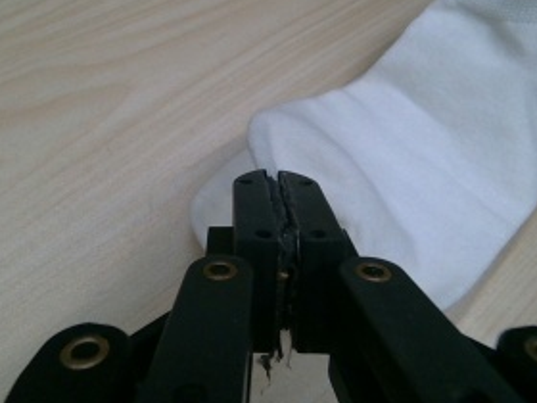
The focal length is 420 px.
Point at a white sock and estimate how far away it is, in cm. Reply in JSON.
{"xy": [484, 114], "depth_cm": 16.2}
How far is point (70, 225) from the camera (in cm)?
14.2
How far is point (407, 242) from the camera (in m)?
0.129
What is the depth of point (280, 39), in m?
0.193
